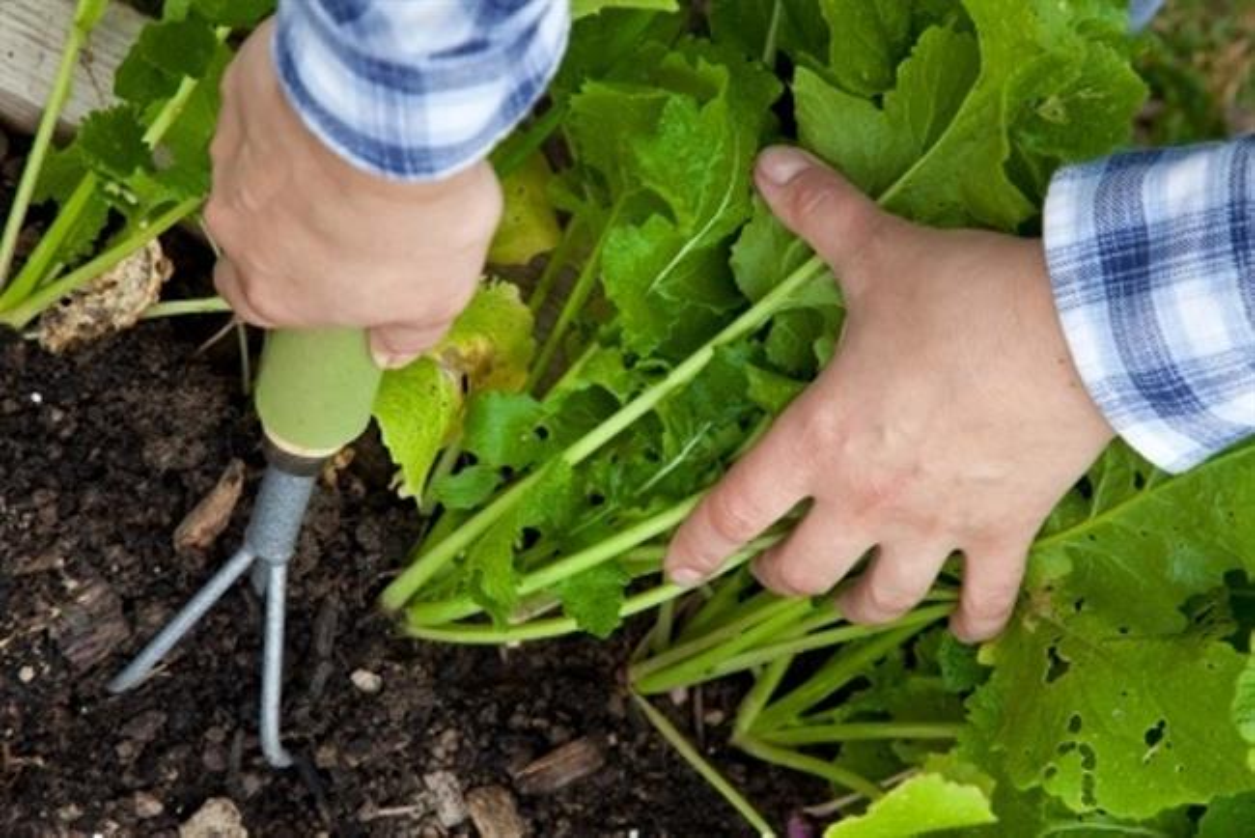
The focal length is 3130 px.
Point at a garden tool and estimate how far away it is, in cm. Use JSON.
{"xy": [298, 448], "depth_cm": 98.1}
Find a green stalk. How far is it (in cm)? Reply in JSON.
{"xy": [601, 435], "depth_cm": 105.2}
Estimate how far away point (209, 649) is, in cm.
110.1
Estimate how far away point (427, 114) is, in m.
0.81
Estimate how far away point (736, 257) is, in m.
1.04
